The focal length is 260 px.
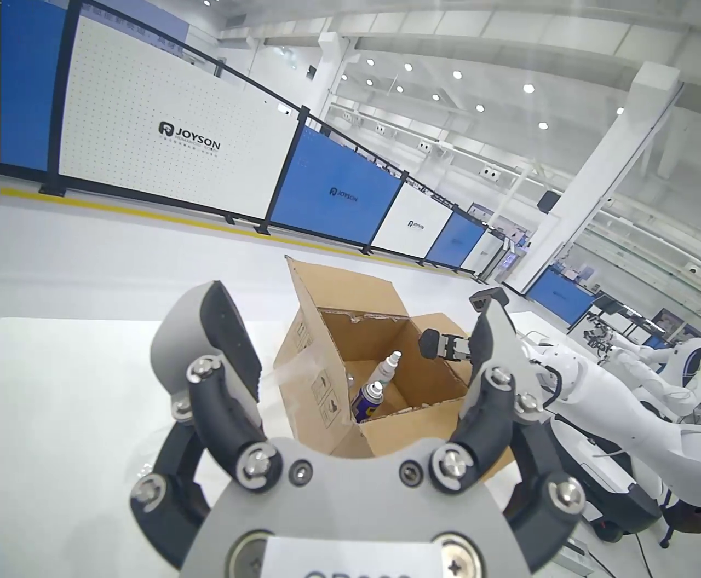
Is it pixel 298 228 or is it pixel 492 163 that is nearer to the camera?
pixel 298 228

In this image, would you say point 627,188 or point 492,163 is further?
point 492,163

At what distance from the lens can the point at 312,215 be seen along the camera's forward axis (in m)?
2.831

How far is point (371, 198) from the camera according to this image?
10.245ft

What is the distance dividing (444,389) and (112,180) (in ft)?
7.978

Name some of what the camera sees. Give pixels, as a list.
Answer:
- box [328,349]

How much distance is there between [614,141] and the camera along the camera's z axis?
5.123 meters

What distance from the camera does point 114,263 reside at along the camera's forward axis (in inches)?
53.45

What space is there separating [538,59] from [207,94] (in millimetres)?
8879

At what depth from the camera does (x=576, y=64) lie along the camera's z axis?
229.55 inches

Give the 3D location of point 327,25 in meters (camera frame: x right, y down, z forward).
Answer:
(-0.903, -7.768, 7.256)

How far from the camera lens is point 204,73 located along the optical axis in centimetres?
165.1

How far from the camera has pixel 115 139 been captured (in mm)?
1598

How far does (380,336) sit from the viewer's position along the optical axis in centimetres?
66.1

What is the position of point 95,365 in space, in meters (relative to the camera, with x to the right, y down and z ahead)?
(-0.404, 0.118, 0.378)

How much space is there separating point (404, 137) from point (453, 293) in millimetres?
6722

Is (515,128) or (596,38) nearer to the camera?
(596,38)

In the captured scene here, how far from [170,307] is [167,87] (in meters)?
1.455
